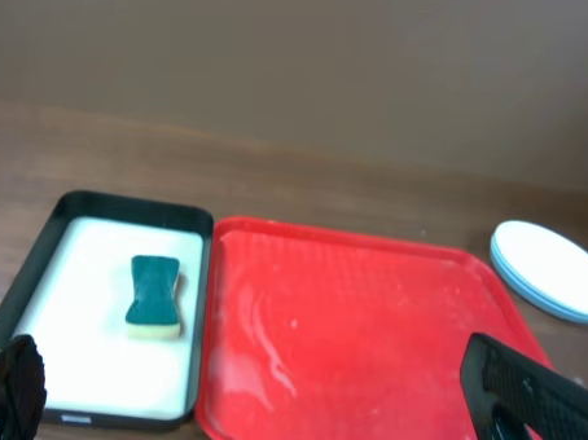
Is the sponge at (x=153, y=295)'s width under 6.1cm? yes
